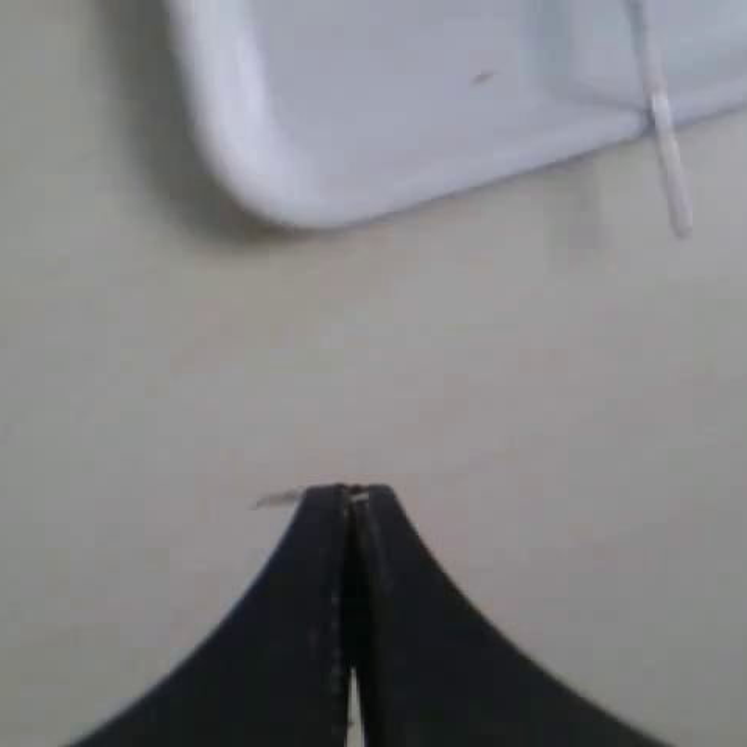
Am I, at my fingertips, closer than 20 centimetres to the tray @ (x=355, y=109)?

Yep

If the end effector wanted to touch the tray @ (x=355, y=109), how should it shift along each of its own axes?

0.2 centimetres to the right, then 5.8 centimetres up, then 10.3 centimetres forward

